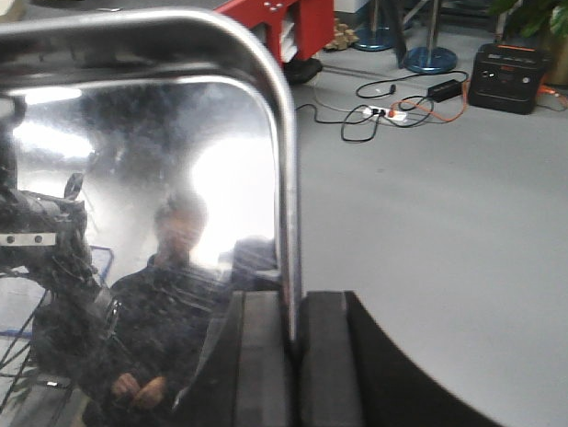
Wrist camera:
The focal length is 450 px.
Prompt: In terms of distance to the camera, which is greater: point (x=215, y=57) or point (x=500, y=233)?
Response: point (x=500, y=233)

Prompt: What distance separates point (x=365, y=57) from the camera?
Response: 8.7 ft

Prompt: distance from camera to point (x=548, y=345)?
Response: 4.1 ft

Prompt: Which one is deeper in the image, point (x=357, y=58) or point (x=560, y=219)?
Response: point (x=357, y=58)

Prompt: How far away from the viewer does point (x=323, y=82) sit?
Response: 8.2 ft

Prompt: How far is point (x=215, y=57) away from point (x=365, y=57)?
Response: 8.7 ft

